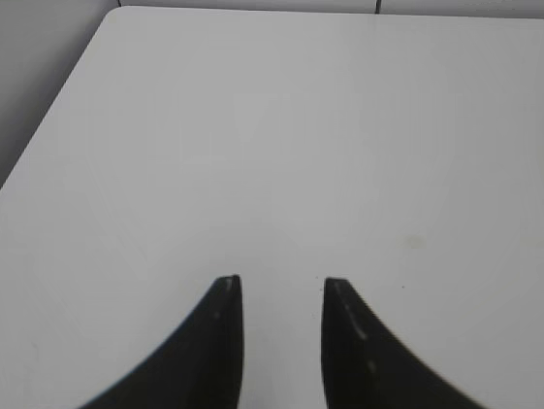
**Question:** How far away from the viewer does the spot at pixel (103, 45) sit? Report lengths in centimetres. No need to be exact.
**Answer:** 62 centimetres

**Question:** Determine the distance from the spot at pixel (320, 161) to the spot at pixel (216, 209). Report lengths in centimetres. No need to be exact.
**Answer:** 12 centimetres

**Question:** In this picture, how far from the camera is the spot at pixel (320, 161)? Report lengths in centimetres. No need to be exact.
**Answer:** 48 centimetres

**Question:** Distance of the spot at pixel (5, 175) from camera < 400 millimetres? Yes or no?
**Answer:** No

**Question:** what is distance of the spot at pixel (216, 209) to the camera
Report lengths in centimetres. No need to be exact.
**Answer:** 44 centimetres

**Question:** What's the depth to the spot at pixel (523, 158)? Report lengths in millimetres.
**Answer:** 476 millimetres

